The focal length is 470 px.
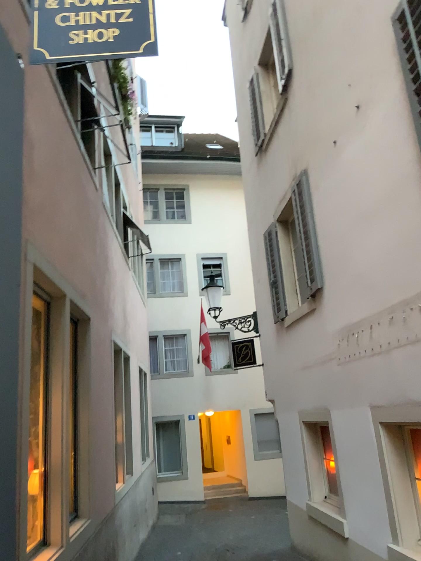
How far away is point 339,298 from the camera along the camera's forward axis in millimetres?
4941

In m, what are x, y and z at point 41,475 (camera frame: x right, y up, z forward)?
(-1.37, -1.64, 3.82)

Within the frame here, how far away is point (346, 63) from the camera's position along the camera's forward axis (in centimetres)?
466

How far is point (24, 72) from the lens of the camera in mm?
3445

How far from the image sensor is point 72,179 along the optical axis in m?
4.92

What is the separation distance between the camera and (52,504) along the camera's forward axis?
3.70 m

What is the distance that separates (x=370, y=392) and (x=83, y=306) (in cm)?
295

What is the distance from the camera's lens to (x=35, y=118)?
11.8 ft

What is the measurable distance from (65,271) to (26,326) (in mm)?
1632

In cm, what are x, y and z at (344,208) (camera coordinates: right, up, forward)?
(137, 68, 477)

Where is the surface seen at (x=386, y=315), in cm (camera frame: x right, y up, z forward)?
(151, -35, 401)

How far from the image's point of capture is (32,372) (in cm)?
395

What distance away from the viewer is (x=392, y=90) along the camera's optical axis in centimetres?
372

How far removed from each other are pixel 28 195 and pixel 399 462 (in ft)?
12.5

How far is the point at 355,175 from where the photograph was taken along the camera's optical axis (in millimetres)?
4484

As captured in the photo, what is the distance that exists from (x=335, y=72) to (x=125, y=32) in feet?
9.96
